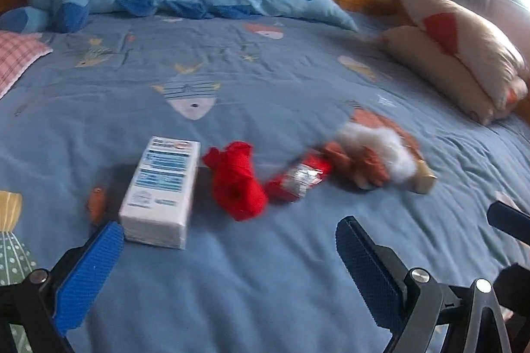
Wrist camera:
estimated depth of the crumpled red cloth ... 22 centimeters.
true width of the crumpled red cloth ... 4 centimeters.
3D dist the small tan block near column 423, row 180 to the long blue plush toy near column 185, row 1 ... 93 centimeters.
